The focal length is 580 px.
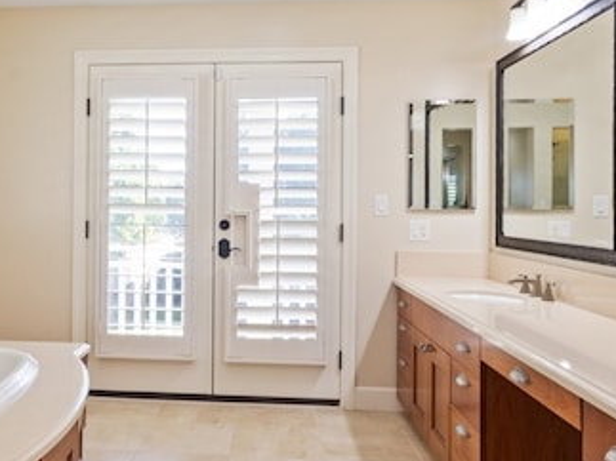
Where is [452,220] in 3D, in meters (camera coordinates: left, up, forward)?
(-0.80, 0.07, 3.56)

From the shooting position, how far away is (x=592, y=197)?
2.49 metres

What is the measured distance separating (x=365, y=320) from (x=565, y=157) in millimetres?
1429

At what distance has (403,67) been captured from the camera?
11.5 feet

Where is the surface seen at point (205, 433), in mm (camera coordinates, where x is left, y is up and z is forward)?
(558, -1068, 3051)

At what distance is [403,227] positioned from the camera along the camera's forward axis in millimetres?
3547

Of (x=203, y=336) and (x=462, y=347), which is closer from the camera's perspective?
(x=462, y=347)

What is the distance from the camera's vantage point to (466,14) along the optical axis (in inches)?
139

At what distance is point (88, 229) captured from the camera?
11.0 ft

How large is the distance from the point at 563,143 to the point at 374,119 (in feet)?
3.55

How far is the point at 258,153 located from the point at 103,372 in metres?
1.64

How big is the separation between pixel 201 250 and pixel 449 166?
152 centimetres

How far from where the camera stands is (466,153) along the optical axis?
3550 mm

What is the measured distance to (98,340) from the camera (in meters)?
3.37

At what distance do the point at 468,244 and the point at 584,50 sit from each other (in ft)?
4.38

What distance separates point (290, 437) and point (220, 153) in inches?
63.9

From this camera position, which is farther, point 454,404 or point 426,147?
point 426,147

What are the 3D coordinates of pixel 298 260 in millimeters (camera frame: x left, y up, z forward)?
(78, -169, 3463)

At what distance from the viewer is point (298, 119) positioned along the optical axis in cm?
343

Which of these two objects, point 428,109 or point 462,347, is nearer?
point 462,347

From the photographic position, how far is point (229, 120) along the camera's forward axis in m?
3.39
